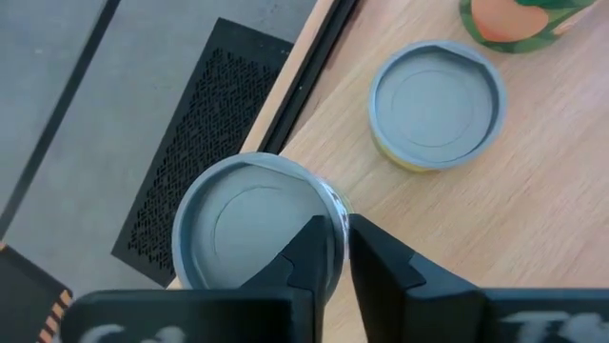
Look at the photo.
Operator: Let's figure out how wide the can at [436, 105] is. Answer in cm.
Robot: Approximately 6.3 centimetres.
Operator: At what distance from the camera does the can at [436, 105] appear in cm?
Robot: Approximately 15.1 centimetres.
